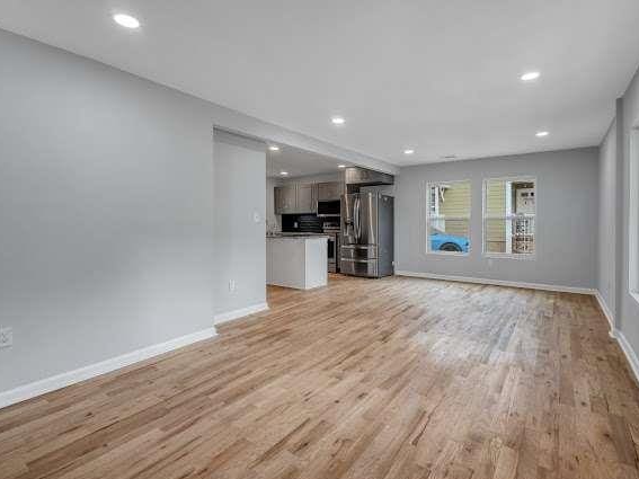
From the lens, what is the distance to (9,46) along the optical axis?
7.51 feet

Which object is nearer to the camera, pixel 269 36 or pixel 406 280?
pixel 269 36

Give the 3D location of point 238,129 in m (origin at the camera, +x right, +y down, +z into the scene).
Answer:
(-0.92, -1.25, 3.88)

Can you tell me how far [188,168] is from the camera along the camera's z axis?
337cm

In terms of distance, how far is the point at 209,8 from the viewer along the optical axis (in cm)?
204

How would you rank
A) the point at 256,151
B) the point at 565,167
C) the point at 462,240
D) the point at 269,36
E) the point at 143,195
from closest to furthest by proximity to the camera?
the point at 269,36 → the point at 143,195 → the point at 256,151 → the point at 565,167 → the point at 462,240

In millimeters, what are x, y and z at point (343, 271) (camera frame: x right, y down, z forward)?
(547, 715, 7757)

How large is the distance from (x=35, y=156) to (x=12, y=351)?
132 centimetres

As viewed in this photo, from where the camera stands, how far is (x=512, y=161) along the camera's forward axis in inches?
246

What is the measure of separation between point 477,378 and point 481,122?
314cm

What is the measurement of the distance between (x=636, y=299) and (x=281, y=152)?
15.4 ft

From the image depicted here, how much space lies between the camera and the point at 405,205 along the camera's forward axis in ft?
24.8

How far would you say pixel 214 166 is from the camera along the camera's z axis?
3939 millimetres

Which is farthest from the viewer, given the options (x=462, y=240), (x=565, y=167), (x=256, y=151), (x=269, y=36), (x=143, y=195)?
(x=462, y=240)

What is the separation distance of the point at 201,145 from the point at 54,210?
1.41 metres

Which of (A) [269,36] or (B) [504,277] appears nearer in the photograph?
(A) [269,36]

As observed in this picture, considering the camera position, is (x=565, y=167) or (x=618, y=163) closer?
(x=618, y=163)

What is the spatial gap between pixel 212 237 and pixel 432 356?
2.45 meters

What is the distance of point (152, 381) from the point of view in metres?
2.61

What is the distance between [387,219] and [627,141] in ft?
15.3

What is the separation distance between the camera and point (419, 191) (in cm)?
732

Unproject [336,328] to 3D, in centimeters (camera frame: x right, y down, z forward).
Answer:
(19, 100, 383)

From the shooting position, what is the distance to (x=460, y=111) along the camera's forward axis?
12.5 ft
